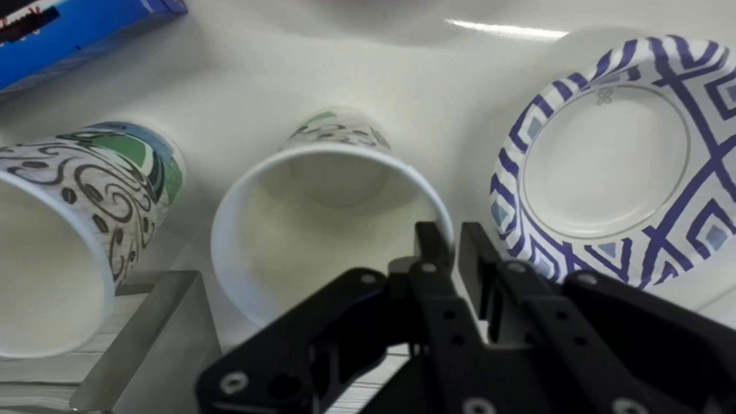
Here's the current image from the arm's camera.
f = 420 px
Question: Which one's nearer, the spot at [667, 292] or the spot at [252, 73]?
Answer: Looks like the spot at [252, 73].

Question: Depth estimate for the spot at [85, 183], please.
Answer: It's 16.7 centimeters away.

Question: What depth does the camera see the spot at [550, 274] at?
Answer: Depth: 25.2 centimeters.

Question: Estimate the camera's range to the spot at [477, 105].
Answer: It's about 24.5 centimeters away.

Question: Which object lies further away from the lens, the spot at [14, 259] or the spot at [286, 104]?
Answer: the spot at [286, 104]

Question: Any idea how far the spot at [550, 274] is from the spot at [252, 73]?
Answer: approx 20.9 centimeters

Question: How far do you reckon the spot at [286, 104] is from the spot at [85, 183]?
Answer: Roughly 11.2 centimeters in a straight line.

